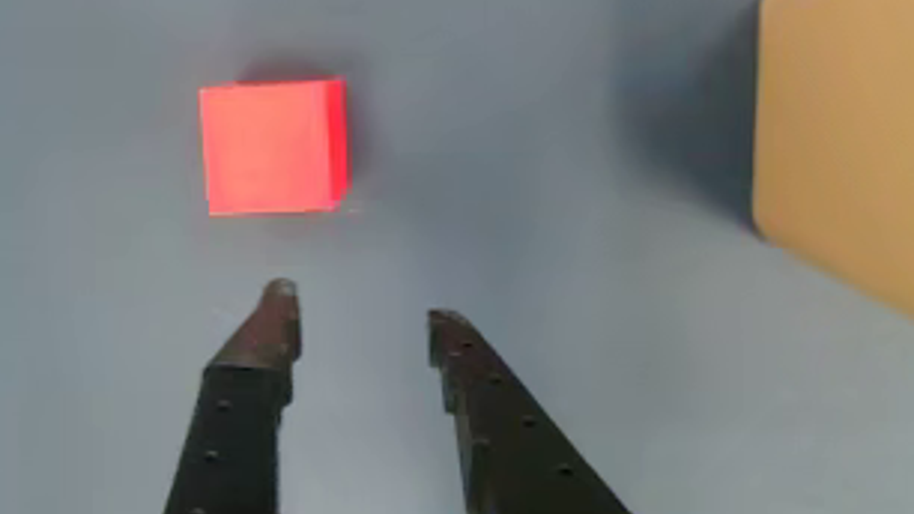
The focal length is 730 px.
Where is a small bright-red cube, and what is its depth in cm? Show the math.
Position in the image: (270, 135)
Opposite edges: (272, 85), (278, 210)
Apparent size = √((278 − 272)² + (210 − 85)²) = 125 px
Physical size ≈ 2.8 cm
Distance = focal length × physical size / apparent size = 730 × 2.8 / 125 = 16.4 cm
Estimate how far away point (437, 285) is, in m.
0.188
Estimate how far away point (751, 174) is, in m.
0.179
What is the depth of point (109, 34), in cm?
18.9
